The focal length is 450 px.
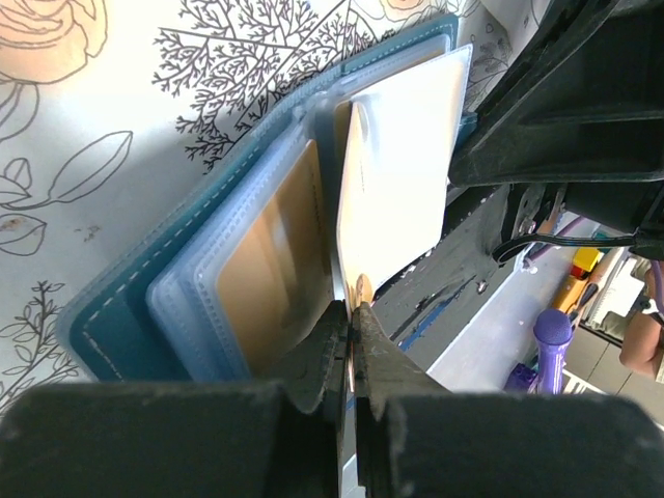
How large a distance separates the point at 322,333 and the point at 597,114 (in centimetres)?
13.2

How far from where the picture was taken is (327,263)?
0.474 ft

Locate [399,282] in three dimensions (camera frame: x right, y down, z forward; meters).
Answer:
(0.035, 0.017, 0.226)

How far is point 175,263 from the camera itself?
0.273 feet

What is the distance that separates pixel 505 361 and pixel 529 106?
0.463m

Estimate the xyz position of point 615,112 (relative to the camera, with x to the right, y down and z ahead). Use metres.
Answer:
(0.104, -0.050, 0.157)

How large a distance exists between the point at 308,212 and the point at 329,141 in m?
0.020

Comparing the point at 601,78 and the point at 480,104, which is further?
the point at 480,104

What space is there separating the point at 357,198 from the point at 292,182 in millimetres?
30

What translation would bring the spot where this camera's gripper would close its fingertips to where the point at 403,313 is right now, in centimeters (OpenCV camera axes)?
(3.4, 1.6, 10.0)

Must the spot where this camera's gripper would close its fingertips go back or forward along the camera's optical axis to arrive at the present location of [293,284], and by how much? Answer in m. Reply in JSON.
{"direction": "back", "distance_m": 0.027}

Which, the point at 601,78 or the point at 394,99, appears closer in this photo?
the point at 394,99

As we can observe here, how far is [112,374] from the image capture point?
8.5 cm

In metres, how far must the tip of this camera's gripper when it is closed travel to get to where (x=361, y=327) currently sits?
0.034

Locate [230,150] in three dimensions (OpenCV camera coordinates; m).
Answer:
(-0.026, -0.025, 0.116)

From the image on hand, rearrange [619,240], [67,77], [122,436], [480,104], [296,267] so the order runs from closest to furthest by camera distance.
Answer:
[122,436]
[67,77]
[296,267]
[480,104]
[619,240]

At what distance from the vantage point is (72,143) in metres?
0.089

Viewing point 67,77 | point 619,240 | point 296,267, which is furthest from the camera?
point 619,240

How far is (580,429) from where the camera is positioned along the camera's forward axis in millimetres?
31

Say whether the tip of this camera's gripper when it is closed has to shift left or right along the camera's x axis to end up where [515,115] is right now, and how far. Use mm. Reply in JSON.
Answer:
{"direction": "right", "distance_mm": 65}

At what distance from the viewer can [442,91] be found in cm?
14.9

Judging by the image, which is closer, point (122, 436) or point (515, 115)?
point (122, 436)

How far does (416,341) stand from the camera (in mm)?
275

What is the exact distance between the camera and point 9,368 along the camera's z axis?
0.327 feet

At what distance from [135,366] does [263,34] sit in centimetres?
8.1

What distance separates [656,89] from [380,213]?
0.353 feet

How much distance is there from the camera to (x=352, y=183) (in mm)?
129
